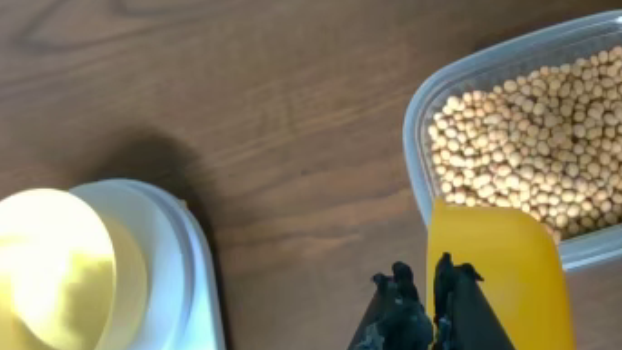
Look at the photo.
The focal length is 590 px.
Query: From this vantage point, how far off is the white scale located at column 185, row 316?
Result: About 385 mm from the camera.
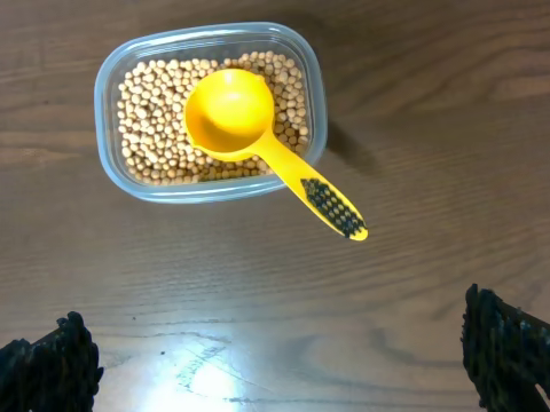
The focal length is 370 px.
Query: From this vantage point, how far off is the tub located at column 107, row 103?
Result: About 261 mm from the camera.
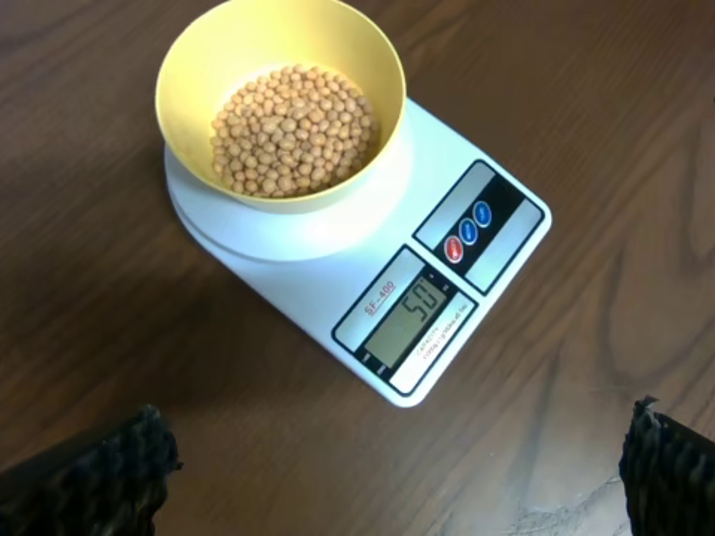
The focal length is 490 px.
Query: From this vantage point, how far off is the pale-yellow bowl located at column 280, row 104?
Result: About 273 mm from the camera.
